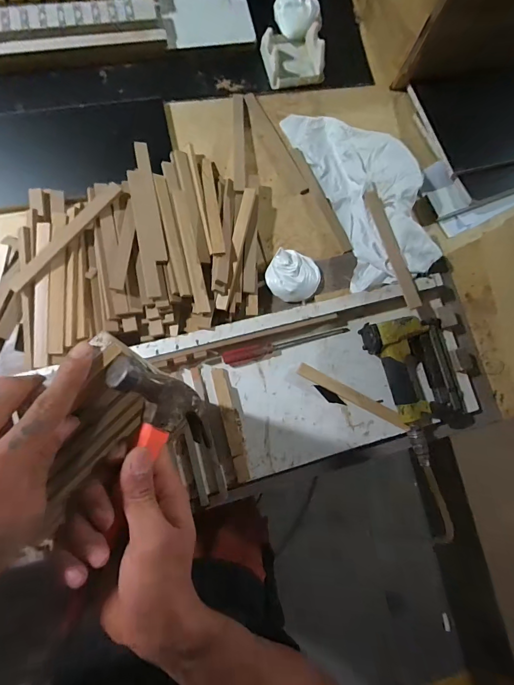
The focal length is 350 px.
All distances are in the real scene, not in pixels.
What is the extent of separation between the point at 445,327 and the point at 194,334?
0.460m

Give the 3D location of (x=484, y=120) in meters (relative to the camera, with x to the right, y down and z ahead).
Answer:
(0.569, -0.556, 0.870)

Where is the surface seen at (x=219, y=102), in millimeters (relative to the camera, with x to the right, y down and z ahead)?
(-75, -477, 691)

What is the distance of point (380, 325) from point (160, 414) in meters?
0.443

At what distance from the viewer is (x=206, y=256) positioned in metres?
0.588

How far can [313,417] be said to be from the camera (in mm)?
592

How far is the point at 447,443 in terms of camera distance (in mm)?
1415

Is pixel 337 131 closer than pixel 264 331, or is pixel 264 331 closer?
pixel 264 331

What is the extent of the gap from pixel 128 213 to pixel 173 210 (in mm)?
75

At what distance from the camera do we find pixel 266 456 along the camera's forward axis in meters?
0.573

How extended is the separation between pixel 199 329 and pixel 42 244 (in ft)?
0.943

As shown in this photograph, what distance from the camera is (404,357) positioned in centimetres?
58.1

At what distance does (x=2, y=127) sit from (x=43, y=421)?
27.32 inches

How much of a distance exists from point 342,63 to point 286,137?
1.026ft

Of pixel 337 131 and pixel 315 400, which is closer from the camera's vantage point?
pixel 315 400

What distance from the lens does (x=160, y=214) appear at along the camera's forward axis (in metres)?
0.593

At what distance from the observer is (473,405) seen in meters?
0.626

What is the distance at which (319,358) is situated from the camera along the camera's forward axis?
2.007 feet

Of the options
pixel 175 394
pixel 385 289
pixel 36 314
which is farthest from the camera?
pixel 385 289

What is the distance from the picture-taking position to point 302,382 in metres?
0.594

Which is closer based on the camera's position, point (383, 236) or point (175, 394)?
point (175, 394)

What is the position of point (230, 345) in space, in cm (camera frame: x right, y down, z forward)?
(-4.4, 0.5, 57.5)

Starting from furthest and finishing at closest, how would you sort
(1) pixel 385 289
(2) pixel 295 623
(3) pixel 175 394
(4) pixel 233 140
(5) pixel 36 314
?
1. (2) pixel 295 623
2. (4) pixel 233 140
3. (1) pixel 385 289
4. (5) pixel 36 314
5. (3) pixel 175 394
